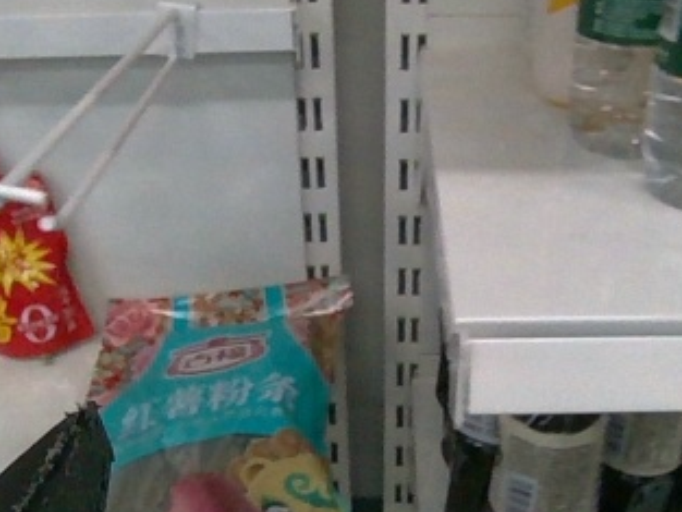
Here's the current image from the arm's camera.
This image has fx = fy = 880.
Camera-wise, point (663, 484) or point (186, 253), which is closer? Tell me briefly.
Point (663, 484) is closer to the camera.
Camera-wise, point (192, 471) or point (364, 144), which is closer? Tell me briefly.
Point (192, 471) is closer to the camera.
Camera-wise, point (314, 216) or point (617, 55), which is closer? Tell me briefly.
Point (617, 55) is closer to the camera.
